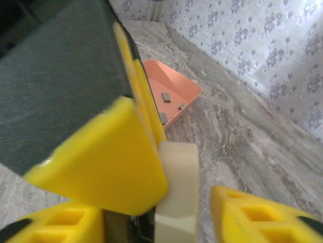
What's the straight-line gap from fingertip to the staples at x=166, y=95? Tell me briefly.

31.9 cm away.

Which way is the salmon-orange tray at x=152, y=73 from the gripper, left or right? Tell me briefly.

Easy: left.

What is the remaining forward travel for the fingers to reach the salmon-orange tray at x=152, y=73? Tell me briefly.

I'd say 36.5 cm.

